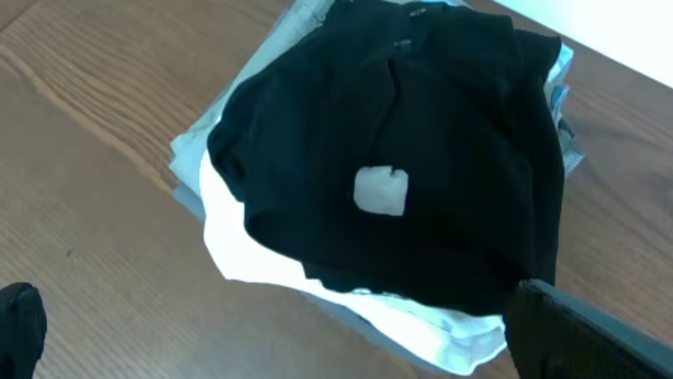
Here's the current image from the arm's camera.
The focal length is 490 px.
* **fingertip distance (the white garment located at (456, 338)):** 0.25 meters.
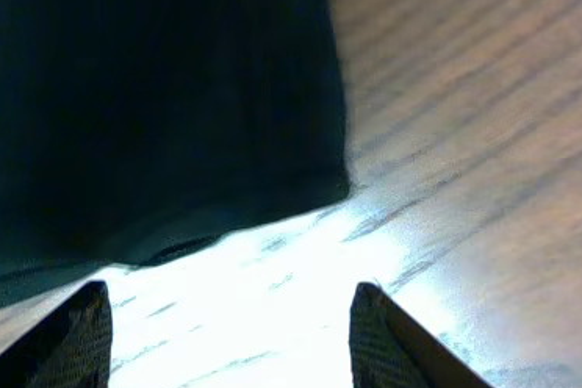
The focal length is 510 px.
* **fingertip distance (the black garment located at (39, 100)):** 0.06 meters.
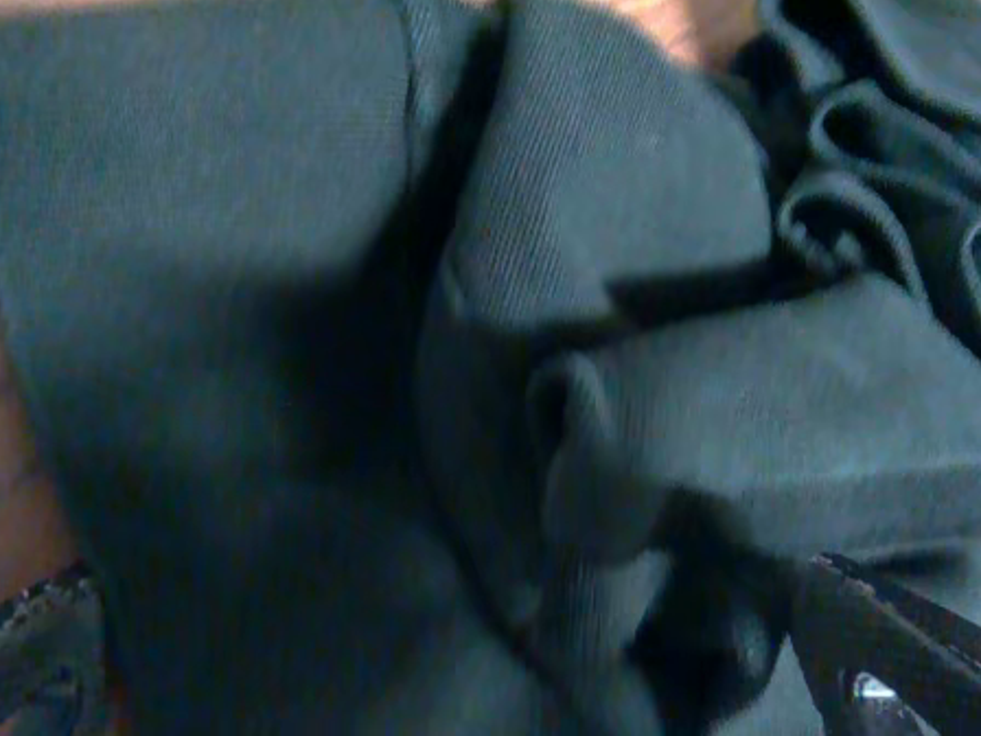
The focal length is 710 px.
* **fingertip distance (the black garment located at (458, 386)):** 0.03 meters.
